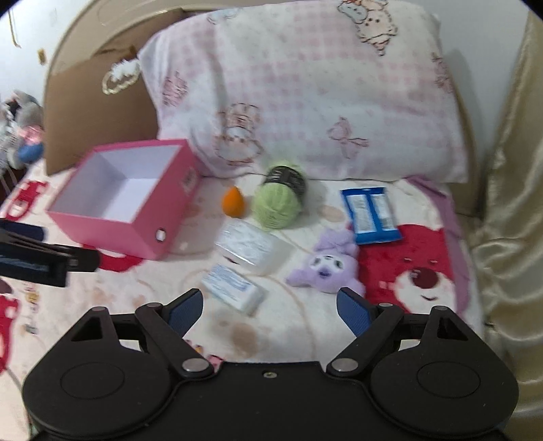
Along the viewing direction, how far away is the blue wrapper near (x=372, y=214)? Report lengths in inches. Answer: About 14.1 in.
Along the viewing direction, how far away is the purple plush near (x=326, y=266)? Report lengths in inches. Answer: About 12.1 in.
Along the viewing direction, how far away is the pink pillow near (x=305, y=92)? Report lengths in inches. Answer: About 14.3 in.
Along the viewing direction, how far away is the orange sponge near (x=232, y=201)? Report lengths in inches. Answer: About 15.4 in.
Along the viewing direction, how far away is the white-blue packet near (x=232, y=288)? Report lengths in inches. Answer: About 13.0 in.
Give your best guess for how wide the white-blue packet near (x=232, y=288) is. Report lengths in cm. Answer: That'd be about 4.2 cm.
